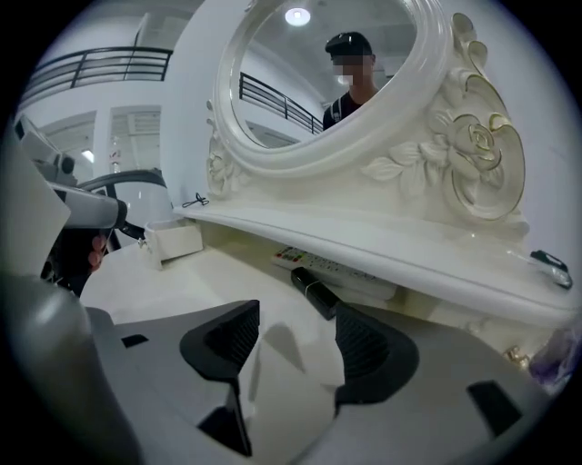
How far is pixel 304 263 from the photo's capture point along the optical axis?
0.195 m

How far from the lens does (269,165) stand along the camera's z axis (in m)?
0.226

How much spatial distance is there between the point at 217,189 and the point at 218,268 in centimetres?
27.0

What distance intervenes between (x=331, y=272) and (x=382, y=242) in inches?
4.00

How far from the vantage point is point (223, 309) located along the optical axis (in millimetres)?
71

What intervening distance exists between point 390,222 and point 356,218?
4.3 cm

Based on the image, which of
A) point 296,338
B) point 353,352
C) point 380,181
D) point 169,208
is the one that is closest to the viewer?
point 353,352

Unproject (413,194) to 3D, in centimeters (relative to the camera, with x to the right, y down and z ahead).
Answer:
(14.1, -4.9, 13.0)

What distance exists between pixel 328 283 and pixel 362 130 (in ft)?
0.648

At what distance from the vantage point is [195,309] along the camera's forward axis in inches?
5.25

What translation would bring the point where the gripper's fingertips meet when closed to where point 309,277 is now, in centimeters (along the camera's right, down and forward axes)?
(2.6, -0.1, 6.0)

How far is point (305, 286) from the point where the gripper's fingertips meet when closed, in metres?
0.052

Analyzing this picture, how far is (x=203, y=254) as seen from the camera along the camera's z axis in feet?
0.856

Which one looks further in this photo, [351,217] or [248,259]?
[248,259]

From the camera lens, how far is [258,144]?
0.261m

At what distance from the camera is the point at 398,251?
0.222 ft

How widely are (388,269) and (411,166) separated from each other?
144mm

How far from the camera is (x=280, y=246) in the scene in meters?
0.258

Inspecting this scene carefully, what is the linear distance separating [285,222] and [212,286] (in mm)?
146

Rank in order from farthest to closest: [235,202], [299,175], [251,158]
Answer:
1. [235,202]
2. [251,158]
3. [299,175]

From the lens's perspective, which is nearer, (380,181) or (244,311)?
(244,311)

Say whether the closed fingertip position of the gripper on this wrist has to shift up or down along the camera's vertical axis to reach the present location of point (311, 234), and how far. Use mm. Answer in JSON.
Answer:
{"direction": "up", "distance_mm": 54}

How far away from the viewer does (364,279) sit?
15.0 cm

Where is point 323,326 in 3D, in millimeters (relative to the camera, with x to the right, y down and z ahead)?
(29, 90, 120)

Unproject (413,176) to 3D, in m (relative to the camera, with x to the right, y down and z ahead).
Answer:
(0.139, -0.069, 0.123)

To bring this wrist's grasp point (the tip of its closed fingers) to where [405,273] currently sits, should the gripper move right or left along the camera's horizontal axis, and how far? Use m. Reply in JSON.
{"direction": "right", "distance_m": 0.063}

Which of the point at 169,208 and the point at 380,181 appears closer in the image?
the point at 380,181
